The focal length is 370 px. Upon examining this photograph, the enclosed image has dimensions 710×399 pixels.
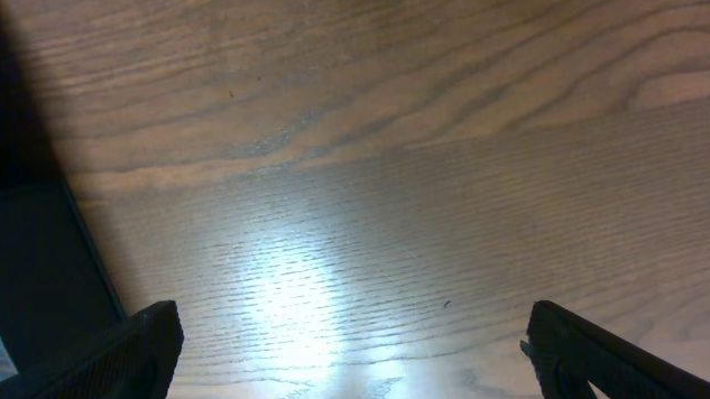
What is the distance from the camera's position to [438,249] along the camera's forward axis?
26.3 centimetres

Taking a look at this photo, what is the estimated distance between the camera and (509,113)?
0.776 feet

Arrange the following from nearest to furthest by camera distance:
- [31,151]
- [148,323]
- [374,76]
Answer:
1. [148,323]
2. [374,76]
3. [31,151]

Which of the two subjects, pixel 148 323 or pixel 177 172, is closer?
pixel 148 323

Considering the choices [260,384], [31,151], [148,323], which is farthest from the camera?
[260,384]

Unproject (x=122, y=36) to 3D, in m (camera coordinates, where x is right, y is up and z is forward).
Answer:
(-0.151, 0.107, 0.233)

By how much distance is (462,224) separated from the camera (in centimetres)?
25.7

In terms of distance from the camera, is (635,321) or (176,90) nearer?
(176,90)

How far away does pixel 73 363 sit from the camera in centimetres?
6.2

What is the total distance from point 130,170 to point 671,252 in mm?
388

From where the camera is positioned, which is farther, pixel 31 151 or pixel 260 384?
pixel 260 384

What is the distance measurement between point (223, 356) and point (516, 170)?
0.266m

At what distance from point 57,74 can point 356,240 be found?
0.764 ft

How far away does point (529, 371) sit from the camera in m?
0.287

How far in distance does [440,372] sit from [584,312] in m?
0.118

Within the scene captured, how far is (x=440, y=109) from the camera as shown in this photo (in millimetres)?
237

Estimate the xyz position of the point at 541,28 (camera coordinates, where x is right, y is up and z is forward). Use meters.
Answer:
(0.114, 0.105, 0.222)

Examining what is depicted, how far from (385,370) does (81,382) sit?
263 millimetres

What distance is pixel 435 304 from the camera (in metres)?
0.274

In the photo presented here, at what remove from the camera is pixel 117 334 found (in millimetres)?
72

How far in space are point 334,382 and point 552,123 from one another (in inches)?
9.99

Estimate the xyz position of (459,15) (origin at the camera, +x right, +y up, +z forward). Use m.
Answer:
(0.064, 0.113, 0.222)

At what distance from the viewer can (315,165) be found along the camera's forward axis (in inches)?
9.86
